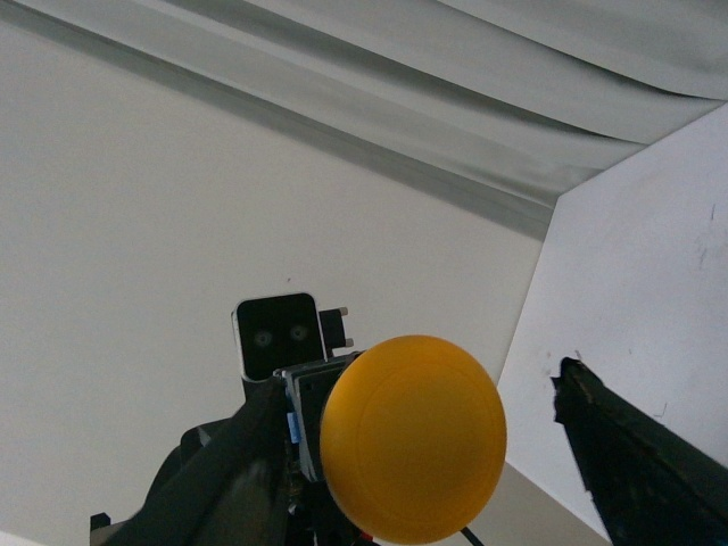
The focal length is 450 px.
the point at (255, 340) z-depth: 21.6 cm
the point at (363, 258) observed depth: 82.9 cm
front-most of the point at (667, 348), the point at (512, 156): The point at (667, 348)
